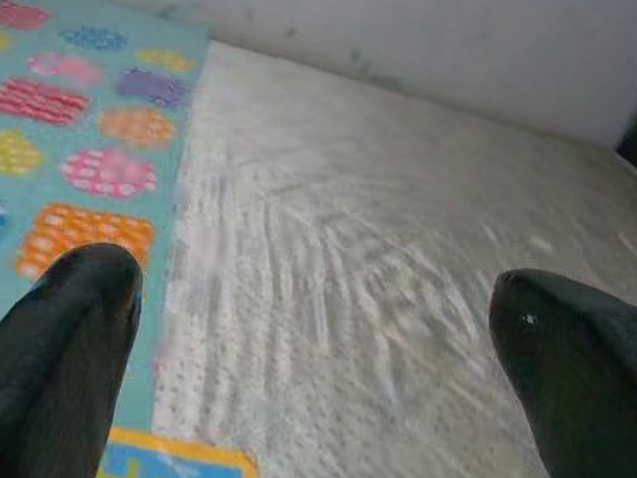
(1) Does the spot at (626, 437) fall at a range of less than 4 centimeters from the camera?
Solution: No
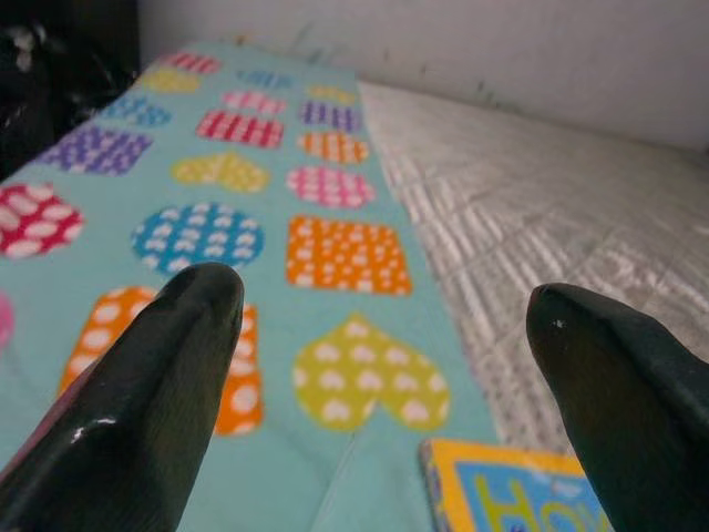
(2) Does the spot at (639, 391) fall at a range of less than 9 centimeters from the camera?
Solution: Yes
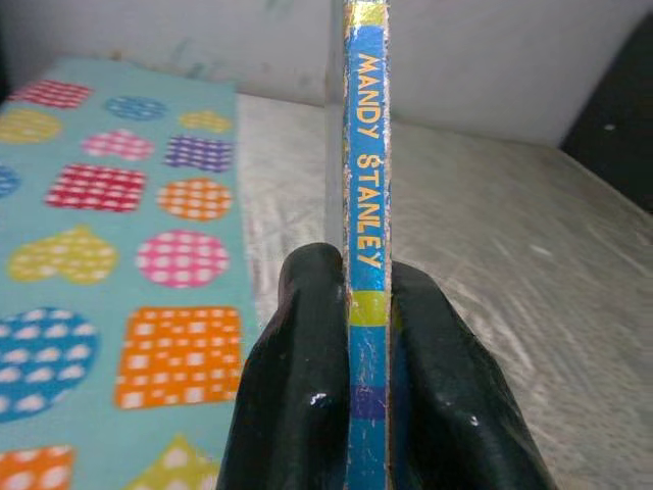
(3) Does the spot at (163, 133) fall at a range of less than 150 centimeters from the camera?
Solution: Yes
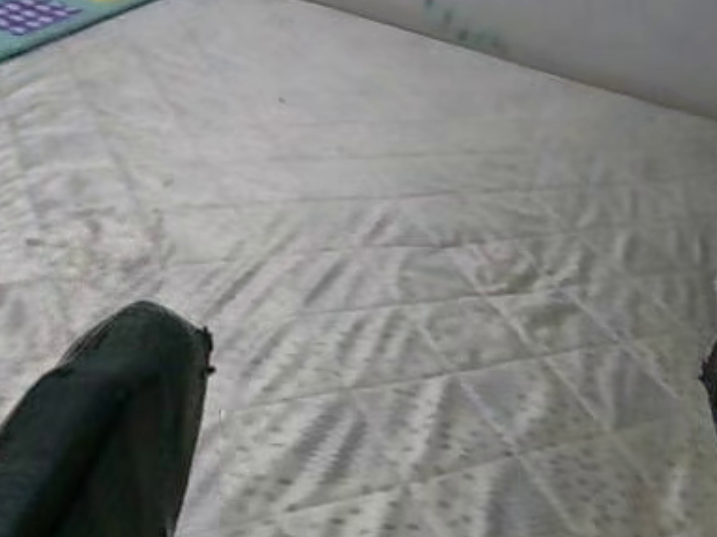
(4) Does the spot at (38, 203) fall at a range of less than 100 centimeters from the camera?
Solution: Yes
